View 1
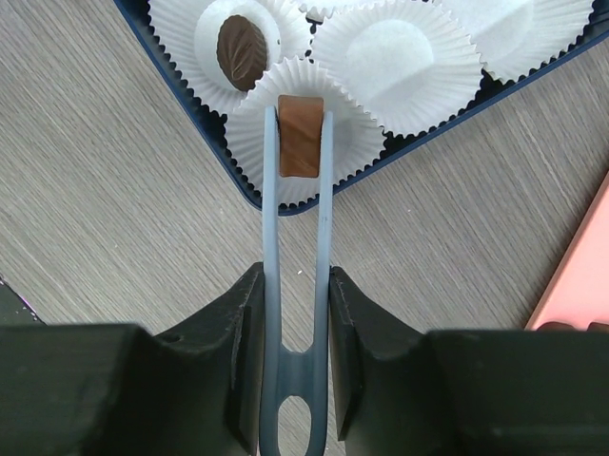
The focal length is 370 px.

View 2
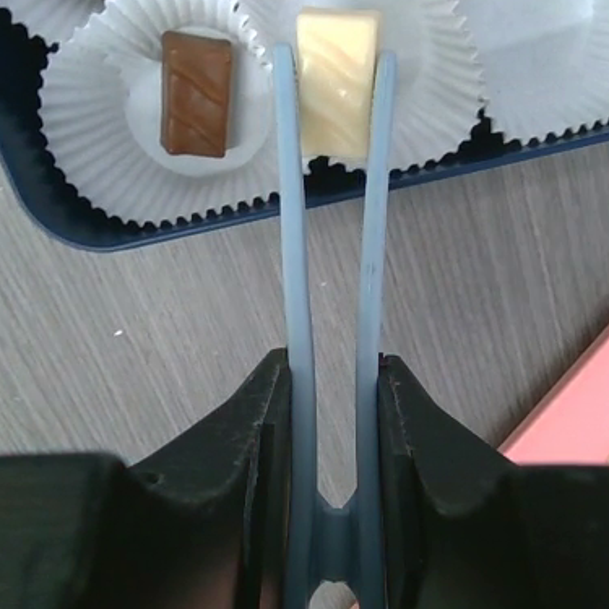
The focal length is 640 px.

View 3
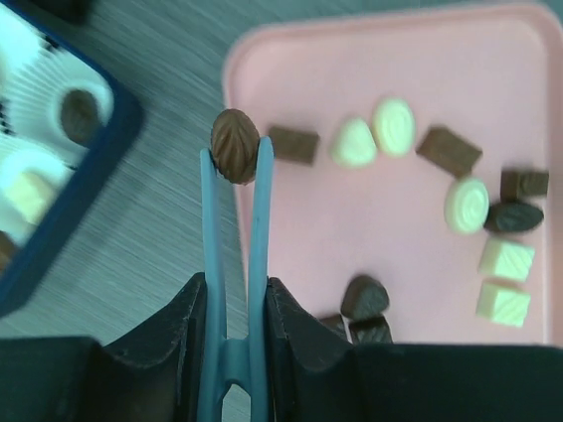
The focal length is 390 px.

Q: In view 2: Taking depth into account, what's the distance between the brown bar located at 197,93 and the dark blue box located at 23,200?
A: Somewhere around 5.9 cm.
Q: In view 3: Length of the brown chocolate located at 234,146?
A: Approximately 3.4 cm.
